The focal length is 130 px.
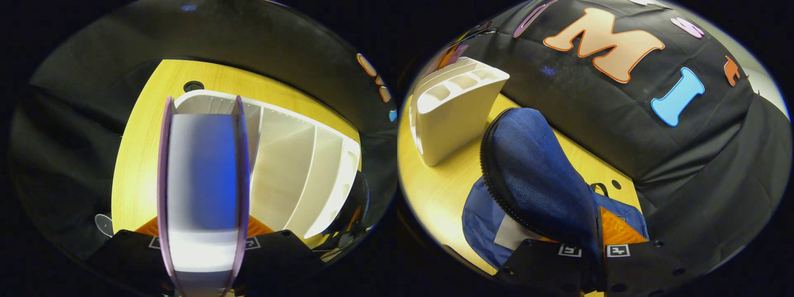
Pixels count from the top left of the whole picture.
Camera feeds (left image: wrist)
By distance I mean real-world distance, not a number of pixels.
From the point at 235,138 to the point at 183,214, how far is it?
0.066m

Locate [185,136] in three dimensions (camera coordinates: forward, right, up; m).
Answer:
(0.088, -0.009, 0.009)

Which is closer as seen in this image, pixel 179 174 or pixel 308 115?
pixel 179 174

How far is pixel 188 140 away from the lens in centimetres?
8.8

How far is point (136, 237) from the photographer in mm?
66

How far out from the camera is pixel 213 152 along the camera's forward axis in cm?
8.4

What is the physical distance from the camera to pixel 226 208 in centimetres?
7.2

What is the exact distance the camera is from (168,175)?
8.0 cm

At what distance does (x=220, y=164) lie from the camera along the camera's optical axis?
0.081m

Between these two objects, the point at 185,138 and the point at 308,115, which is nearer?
the point at 185,138

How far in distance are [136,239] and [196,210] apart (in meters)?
0.052

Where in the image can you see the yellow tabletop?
(138,165)

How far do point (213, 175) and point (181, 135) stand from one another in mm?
36

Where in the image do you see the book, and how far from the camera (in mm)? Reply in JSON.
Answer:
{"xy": [203, 181], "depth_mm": 78}

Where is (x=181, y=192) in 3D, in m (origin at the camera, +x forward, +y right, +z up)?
(0.077, -0.010, -0.031)

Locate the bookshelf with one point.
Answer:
(304, 165)

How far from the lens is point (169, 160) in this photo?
0.084 metres

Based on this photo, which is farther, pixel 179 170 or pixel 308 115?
pixel 308 115

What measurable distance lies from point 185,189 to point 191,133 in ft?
0.139

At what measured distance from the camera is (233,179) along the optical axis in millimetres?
77
